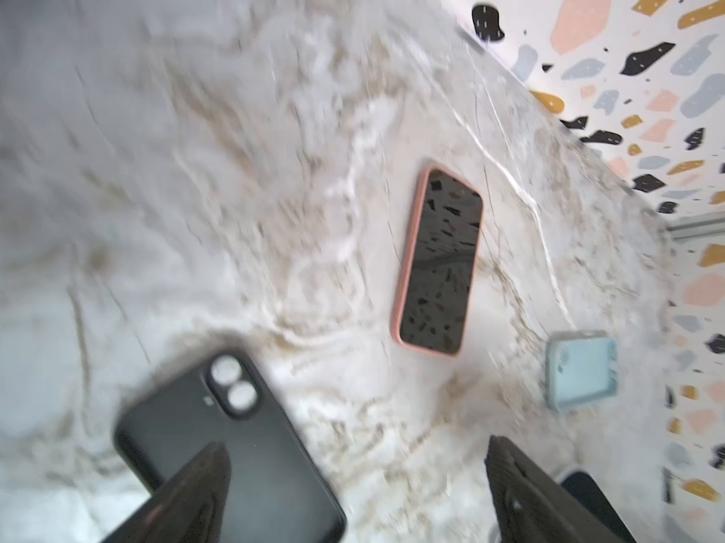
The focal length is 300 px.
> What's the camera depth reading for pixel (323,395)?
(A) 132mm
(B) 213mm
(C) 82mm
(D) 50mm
(B)
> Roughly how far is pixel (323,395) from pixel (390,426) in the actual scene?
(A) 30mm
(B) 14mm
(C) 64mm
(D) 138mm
(C)
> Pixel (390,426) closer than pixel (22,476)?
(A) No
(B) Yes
(A)
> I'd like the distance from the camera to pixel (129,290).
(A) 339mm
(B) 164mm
(B)
